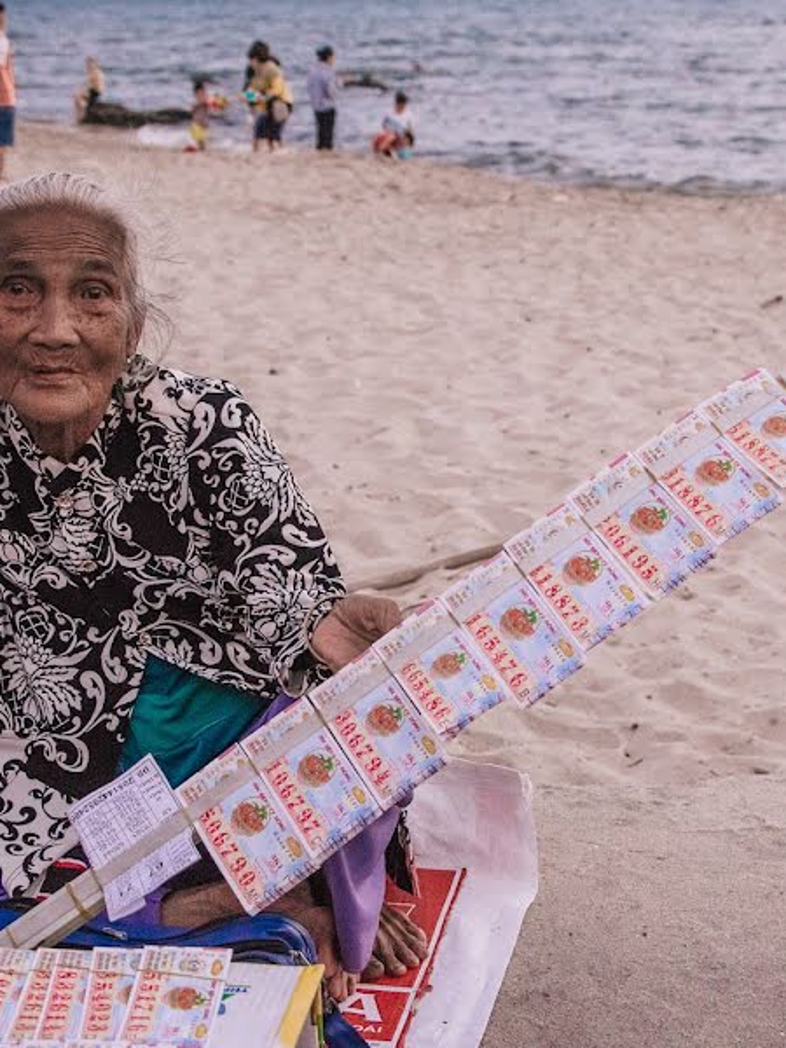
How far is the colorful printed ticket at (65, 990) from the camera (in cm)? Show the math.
Endpoints: (68, 951), (59, 1041)
Real span ≈ 11.7 cm
Apparent span = sqrt((68 - 59)^2 + (1041 - 951)^2) = 90 px
Focal length ≈ 1290 px
Distance = focal length * real span / apparent span = 1290 * 11.7 / 90 = 167.7 cm
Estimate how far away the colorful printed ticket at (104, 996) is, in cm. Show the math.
Endpoints: (117, 948), (101, 1043)
Real span ≈ 12.5 cm
Apparent span = sqrt((117 - 101)^2 + (1043 - 948)^2) = 96 px
Distance = focal length * real span / apparent span = 1290 * 12.5 / 96 = 168.0 cm
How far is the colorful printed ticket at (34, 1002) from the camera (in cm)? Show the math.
Endpoints: (44, 951), (21, 1043)
Real span ≈ 12.2 cm
Apparent span = sqrt((44 - 21)^2 + (1043 - 951)^2) = 95 px
Distance = focal length * real span / apparent span = 1290 * 12.2 / 95 = 165.7 cm
